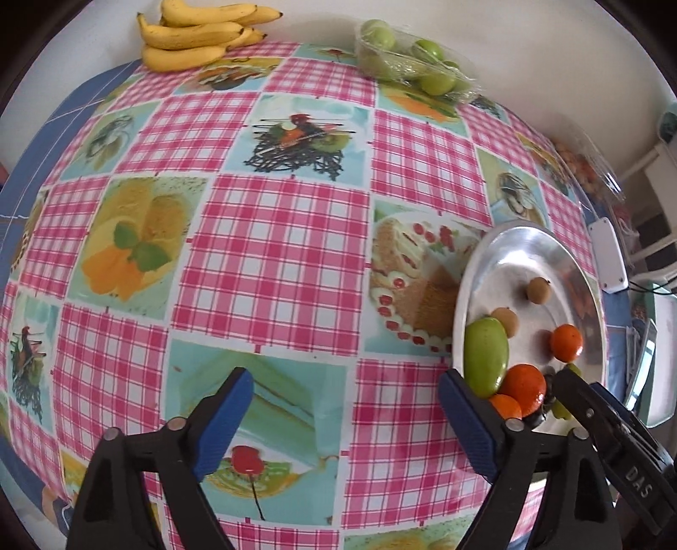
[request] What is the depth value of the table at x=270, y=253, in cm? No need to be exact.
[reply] 17
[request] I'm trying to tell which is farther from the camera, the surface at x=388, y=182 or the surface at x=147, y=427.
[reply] surface at x=388, y=182
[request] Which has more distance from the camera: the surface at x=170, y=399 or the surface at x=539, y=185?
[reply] surface at x=539, y=185
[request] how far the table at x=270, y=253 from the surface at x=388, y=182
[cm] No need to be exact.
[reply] 11
